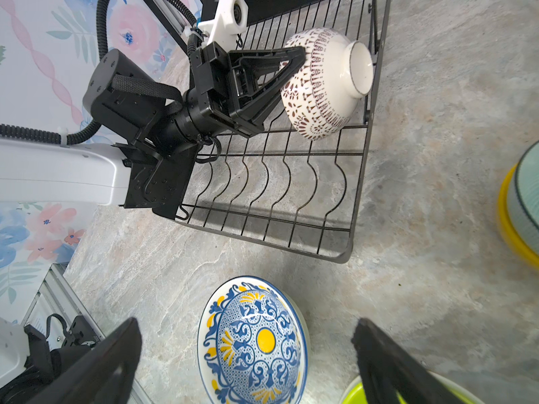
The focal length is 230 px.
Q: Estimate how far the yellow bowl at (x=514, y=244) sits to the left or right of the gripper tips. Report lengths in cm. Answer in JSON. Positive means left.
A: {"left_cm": -20.4}
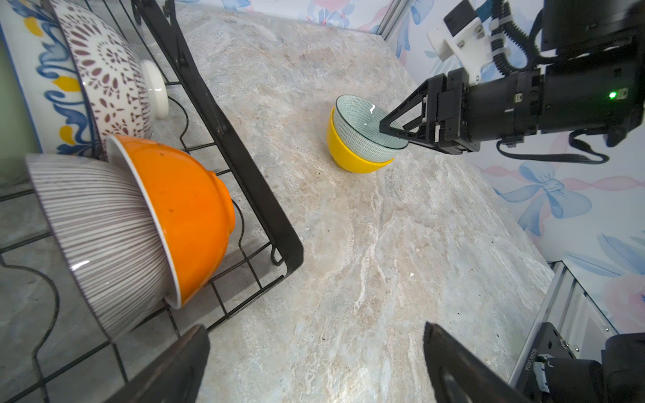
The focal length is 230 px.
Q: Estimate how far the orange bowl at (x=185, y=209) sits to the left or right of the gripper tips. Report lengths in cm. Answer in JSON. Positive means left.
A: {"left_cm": 7.4}
